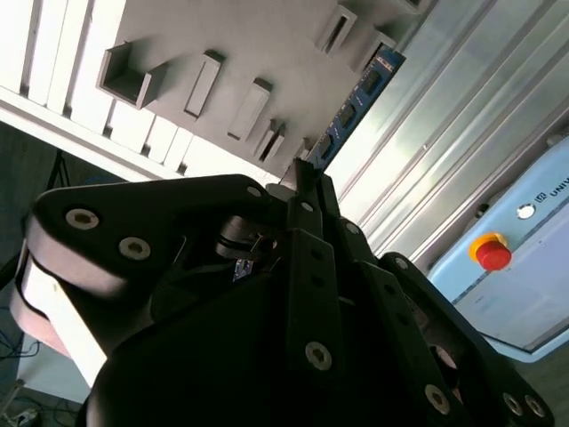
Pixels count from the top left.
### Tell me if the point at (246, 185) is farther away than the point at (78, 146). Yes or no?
no

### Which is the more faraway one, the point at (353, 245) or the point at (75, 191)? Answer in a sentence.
My answer is the point at (353, 245).

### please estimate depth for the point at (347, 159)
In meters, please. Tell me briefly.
0.351 metres, roughly.

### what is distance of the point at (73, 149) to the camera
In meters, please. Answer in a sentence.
The camera is 0.355 metres from the point at (73, 149).

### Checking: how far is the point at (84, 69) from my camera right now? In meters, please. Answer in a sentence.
The point at (84, 69) sits about 0.317 metres away.

